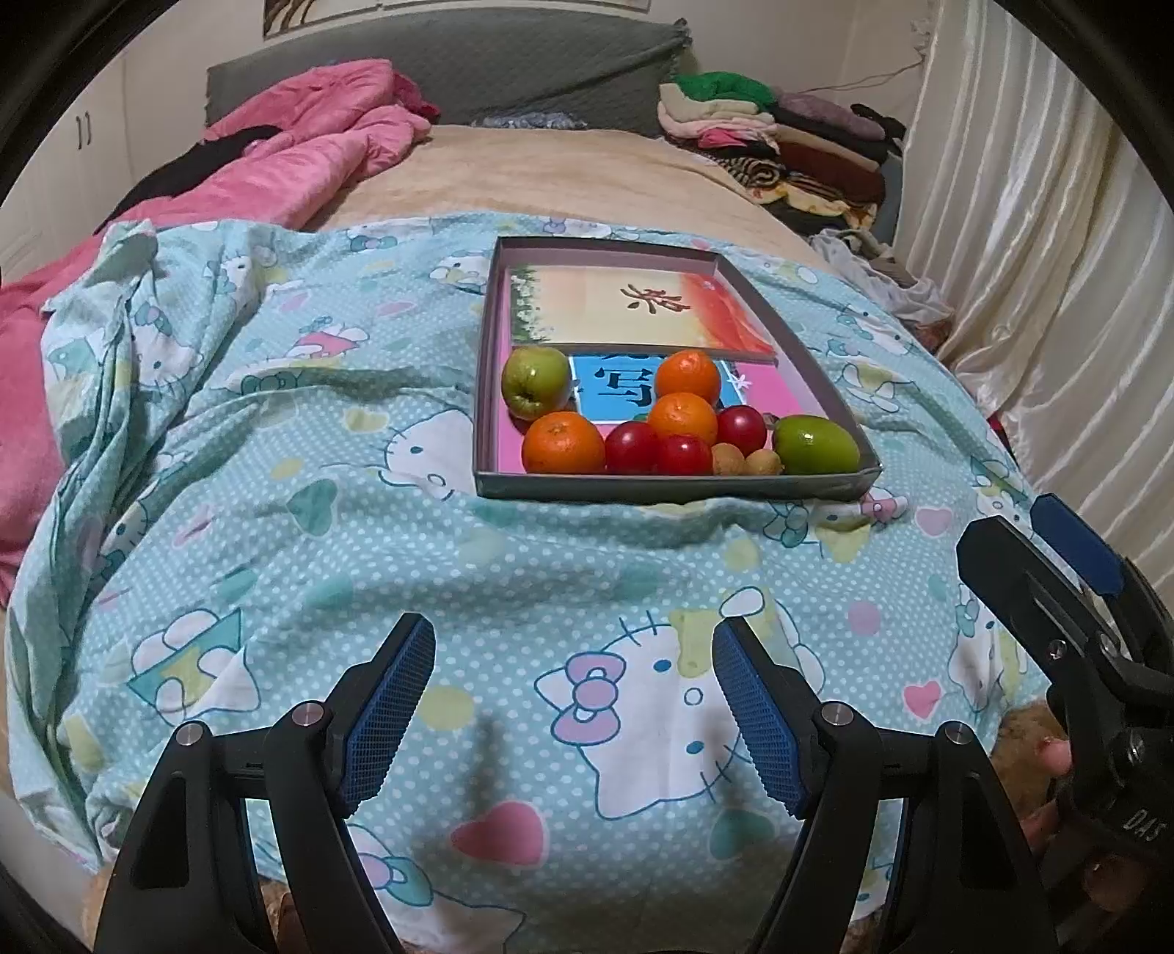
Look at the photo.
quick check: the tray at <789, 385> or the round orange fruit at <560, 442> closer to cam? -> the round orange fruit
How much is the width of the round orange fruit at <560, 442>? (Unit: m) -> 0.037 m
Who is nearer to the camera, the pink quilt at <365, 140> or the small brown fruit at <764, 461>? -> the small brown fruit
